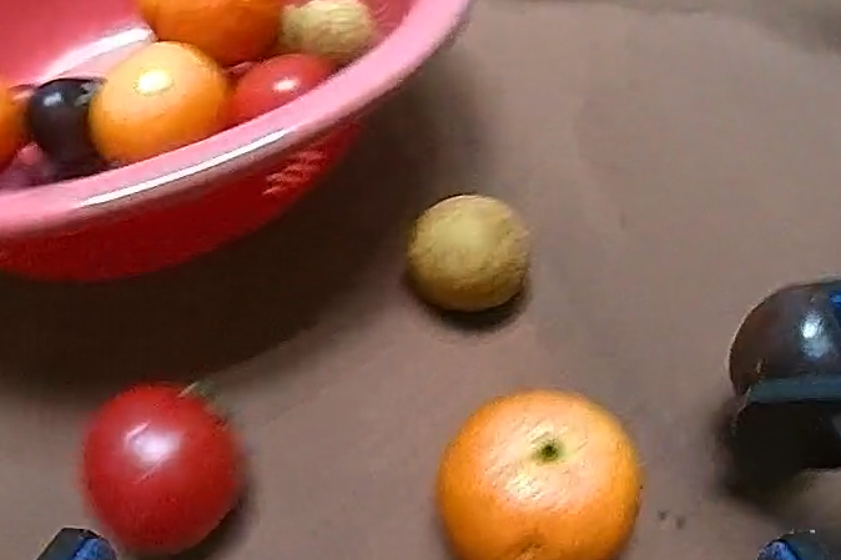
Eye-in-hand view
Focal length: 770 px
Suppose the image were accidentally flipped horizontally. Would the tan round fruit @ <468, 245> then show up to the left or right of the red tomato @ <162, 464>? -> Left
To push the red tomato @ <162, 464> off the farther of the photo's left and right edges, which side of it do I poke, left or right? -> Left
